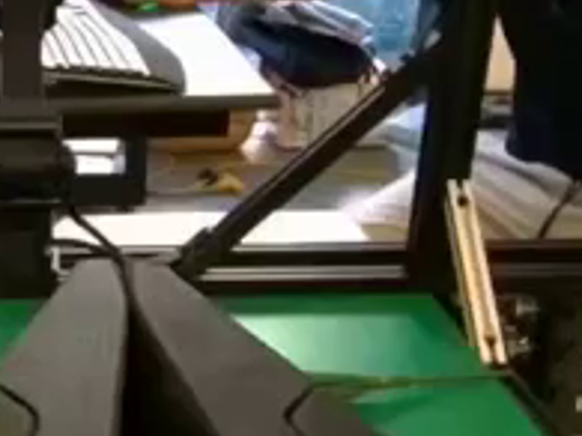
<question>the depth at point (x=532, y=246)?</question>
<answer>98.4 cm from the camera.</answer>
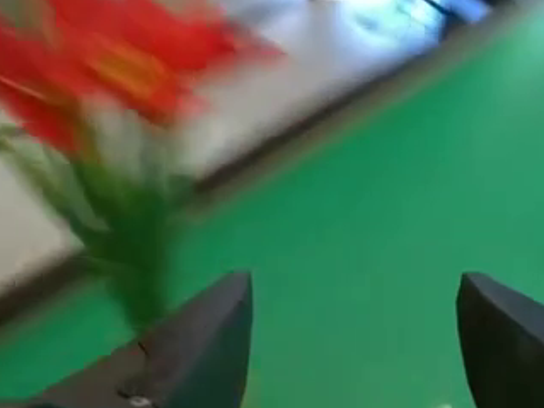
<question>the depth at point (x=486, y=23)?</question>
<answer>59.6 cm from the camera.</answer>
